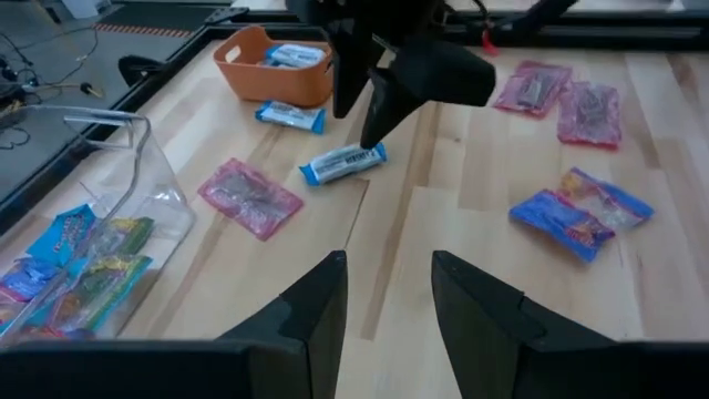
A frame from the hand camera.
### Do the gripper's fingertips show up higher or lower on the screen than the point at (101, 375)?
Higher

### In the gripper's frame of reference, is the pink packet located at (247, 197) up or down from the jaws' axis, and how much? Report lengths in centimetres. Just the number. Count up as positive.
-6.4

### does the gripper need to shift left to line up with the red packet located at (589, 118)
No

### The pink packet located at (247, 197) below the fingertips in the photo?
No

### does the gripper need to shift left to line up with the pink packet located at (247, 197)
Yes

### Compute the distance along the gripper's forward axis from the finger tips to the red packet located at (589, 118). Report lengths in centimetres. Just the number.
29.6

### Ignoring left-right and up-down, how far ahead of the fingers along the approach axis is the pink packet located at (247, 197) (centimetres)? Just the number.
24.6

